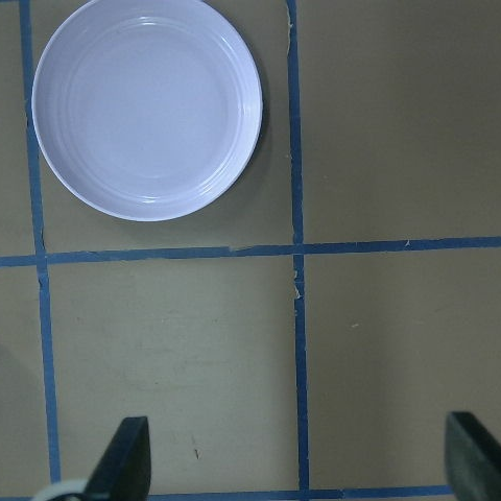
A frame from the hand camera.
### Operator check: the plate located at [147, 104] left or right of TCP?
left

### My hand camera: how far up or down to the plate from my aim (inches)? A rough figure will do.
up 6 inches

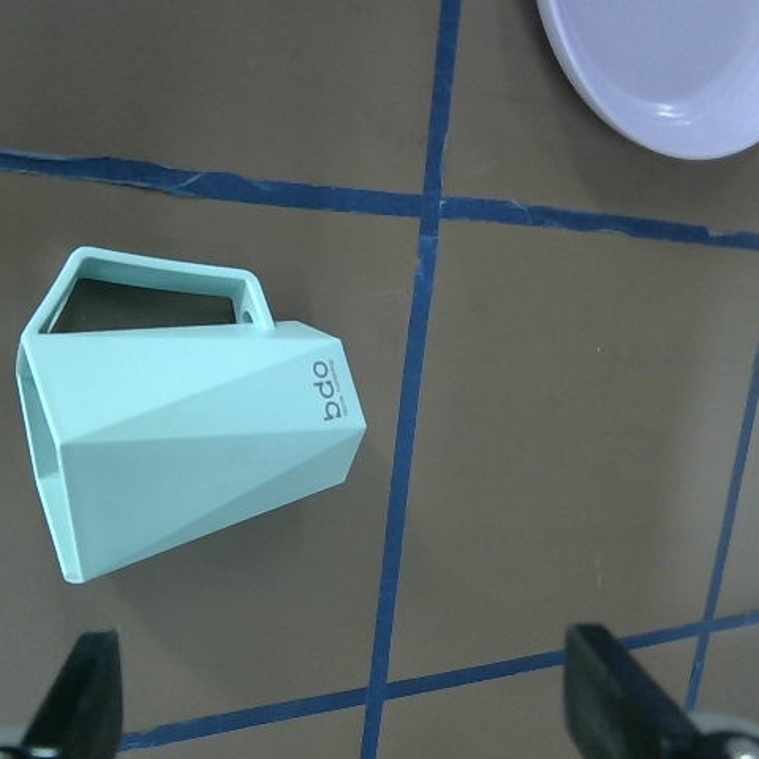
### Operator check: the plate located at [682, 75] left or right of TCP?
right

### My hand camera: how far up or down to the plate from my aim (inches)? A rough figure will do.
up 7 inches

